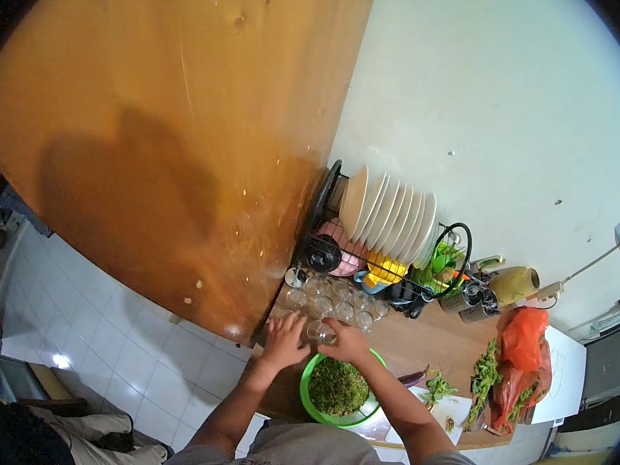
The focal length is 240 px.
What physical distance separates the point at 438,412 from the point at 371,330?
0.454 m

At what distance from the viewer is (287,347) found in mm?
512

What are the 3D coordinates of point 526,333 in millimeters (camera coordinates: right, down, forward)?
(998, 445, 665)

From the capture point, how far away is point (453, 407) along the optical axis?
605 mm

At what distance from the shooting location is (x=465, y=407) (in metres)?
0.601

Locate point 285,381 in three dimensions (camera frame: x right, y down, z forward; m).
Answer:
(-0.106, 0.628, 0.864)

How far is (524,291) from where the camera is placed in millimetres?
610

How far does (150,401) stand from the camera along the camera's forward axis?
3.113 feet

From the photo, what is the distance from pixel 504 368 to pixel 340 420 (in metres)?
0.753

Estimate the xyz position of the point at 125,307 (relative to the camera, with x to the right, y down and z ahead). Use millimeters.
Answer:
(-1408, 547, 1335)

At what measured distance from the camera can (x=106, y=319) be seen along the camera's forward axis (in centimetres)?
115.9

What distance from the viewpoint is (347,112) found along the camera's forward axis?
1.765ft

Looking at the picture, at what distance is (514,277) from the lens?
2.124ft

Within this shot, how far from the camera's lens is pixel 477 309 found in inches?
28.13
